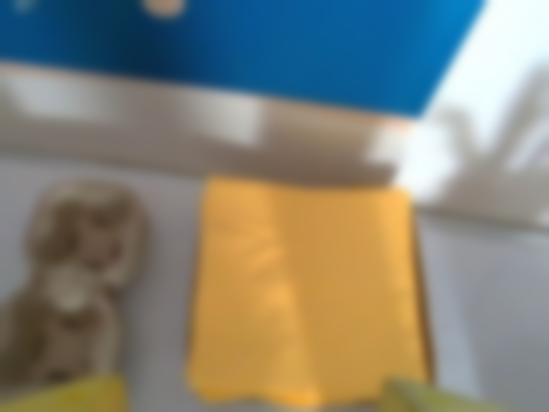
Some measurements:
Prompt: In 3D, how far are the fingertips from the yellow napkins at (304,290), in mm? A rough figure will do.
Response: 297

